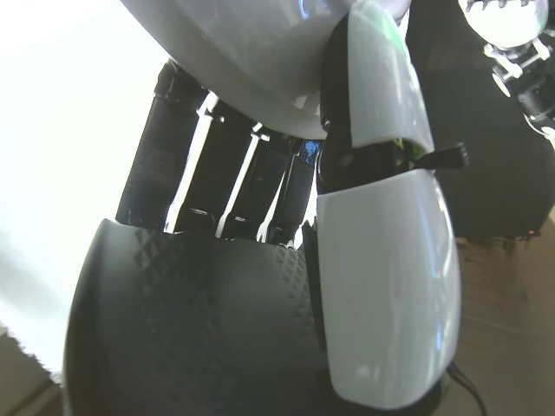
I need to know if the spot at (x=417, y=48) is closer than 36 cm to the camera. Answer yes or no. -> No
